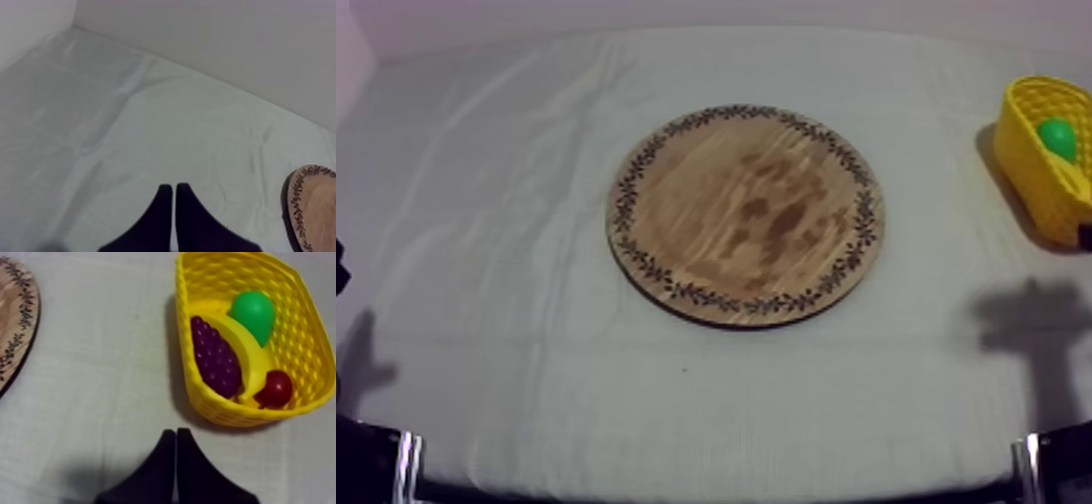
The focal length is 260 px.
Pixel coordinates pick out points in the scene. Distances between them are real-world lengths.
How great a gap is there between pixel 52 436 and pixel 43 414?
0.091 ft

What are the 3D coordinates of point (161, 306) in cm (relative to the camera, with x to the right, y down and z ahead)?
(-0.9, -10.0, 35.6)

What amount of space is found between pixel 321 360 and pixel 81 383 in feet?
0.916

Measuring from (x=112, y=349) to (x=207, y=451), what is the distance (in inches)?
6.56

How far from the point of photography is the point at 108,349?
316 mm

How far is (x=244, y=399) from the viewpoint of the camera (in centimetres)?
29.7

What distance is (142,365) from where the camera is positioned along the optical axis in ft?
1.033

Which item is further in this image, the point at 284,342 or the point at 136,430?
the point at 284,342

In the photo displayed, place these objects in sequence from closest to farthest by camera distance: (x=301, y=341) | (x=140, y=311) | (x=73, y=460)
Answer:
(x=73, y=460) < (x=301, y=341) < (x=140, y=311)

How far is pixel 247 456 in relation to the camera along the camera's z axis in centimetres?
28.9

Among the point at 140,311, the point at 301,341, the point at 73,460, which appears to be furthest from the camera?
the point at 140,311

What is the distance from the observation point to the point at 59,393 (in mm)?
284

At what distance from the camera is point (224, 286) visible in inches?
13.73

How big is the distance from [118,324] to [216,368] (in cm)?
14.6

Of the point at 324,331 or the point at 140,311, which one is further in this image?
the point at 140,311

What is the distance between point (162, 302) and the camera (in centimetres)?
35.8

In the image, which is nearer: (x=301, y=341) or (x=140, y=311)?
(x=301, y=341)

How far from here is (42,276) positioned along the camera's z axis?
0.347m

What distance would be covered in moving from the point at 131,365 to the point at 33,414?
0.434ft

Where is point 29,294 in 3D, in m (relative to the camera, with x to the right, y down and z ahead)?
(-0.200, -0.119, 0.322)

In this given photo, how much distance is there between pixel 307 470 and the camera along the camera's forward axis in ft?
0.959

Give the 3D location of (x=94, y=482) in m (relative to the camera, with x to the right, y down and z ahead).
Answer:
(-0.078, 0.110, 0.251)

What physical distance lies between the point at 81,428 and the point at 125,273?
0.781ft
